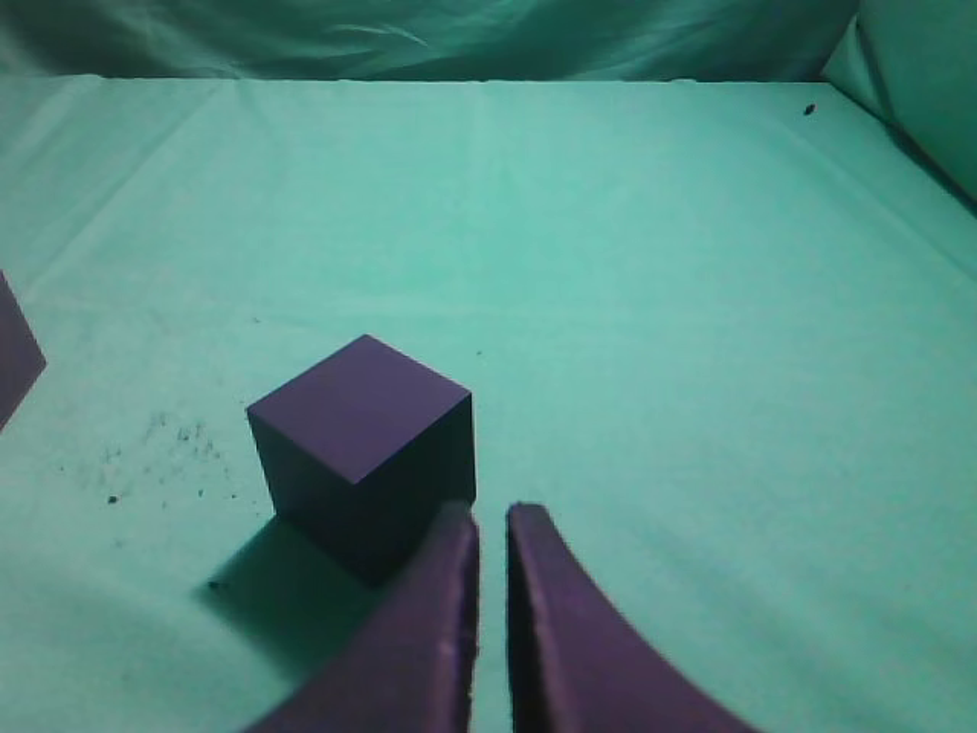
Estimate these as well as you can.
What left-right shift would put the TCP in line with the cube block at (362, 452)? Report lengths in mm. Number only. Positive means right. -36
How far does the arm still need to advance before the fingertips are even with the cube block at (362, 452)? Report lengths in mm. Number only. 98
